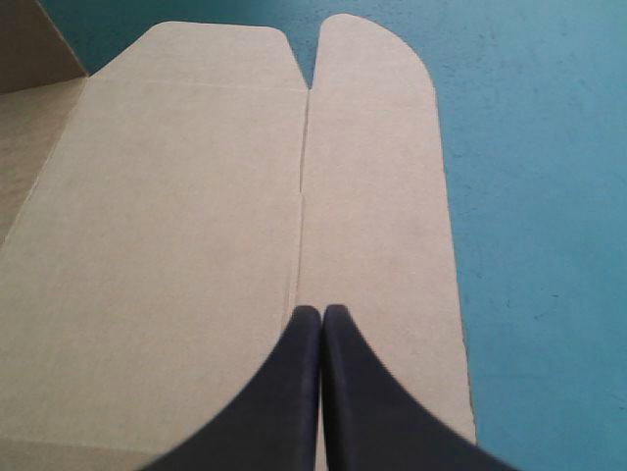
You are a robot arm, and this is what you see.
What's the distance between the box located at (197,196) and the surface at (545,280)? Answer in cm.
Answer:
about 23.0 cm
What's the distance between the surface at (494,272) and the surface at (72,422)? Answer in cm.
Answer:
about 25.0 cm
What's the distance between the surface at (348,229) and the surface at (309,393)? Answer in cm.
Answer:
about 24.0 cm
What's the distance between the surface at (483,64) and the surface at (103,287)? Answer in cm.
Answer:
about 33.8 cm
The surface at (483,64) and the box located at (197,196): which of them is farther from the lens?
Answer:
the surface at (483,64)
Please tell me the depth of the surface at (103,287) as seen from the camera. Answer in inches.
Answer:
about 11.7 in
